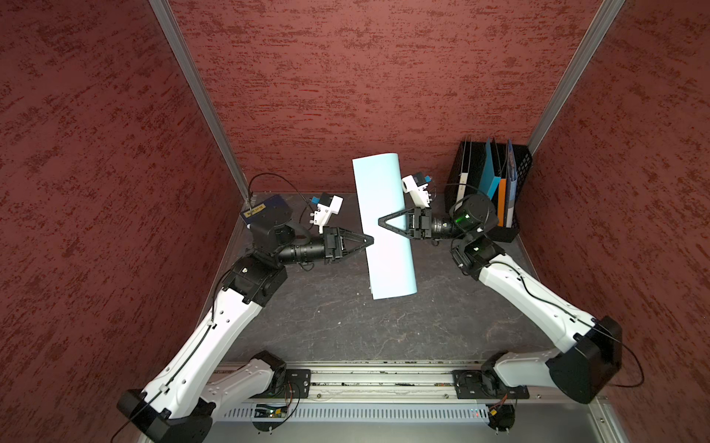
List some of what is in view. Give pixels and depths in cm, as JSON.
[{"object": "blue patterned book", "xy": [511, 180], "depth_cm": 86.7}, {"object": "aluminium front rail", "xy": [337, 393], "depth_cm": 74.3}, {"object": "dark blue box", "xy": [273, 213], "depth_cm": 46.6}, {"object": "orange book", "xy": [501, 203], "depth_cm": 93.7}]
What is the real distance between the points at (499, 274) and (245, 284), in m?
0.460
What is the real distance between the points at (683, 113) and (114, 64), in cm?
124.4
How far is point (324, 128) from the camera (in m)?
1.003
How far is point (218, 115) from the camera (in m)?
0.965
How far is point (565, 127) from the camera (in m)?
0.899
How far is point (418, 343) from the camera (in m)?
0.827
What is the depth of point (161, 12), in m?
0.716
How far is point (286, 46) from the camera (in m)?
0.789
